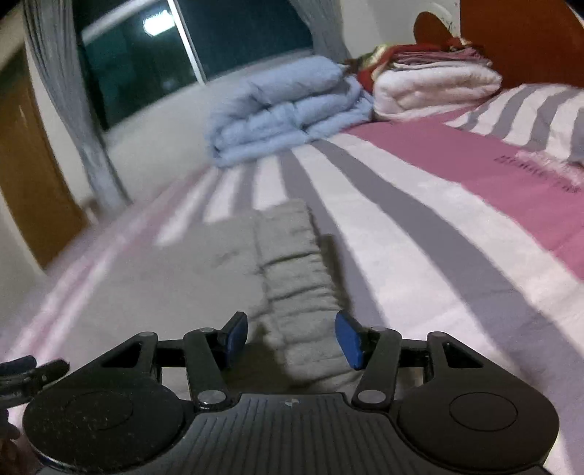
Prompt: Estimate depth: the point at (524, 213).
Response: 8.1 in

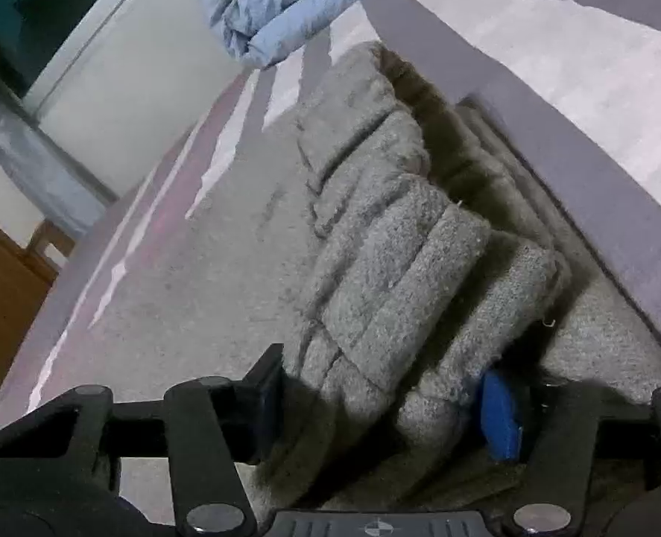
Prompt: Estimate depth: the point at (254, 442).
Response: 4.1 in

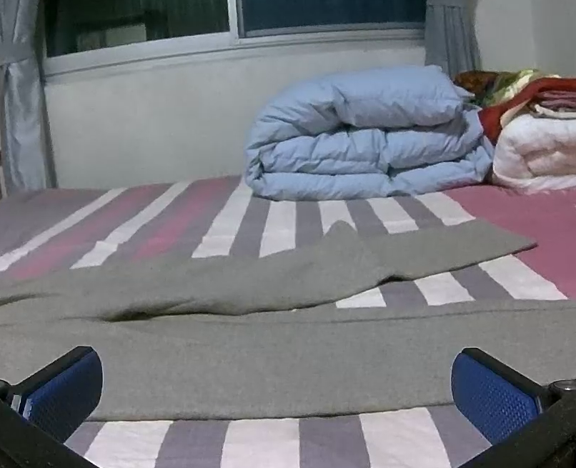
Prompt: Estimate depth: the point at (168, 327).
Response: 22.5 in

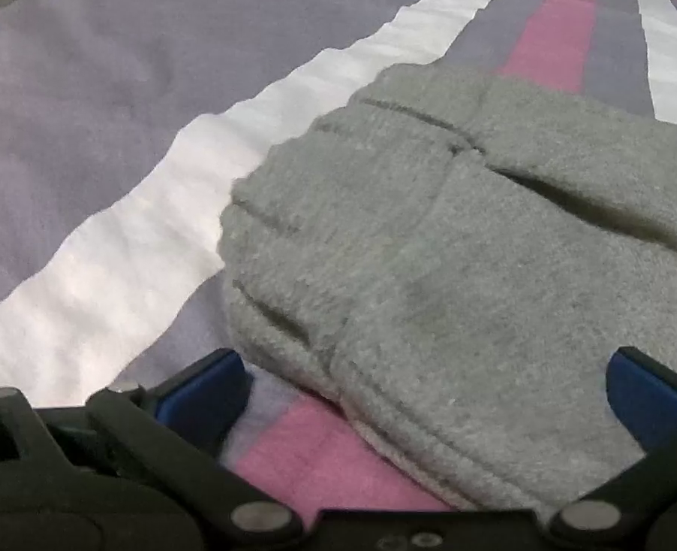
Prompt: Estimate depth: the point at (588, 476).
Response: 4.5 in

